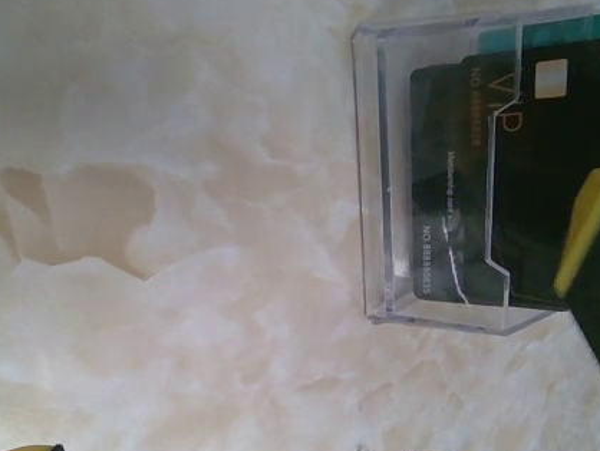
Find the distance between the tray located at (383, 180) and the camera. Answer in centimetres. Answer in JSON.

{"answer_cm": 21.5}

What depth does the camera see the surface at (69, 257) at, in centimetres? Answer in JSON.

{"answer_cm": 13.2}

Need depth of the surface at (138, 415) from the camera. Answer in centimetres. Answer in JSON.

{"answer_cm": 15.2}

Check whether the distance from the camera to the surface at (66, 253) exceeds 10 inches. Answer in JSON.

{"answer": false}

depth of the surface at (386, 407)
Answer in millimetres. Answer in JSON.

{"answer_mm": 242}

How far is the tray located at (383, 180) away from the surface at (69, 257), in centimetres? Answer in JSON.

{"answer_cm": 12.2}

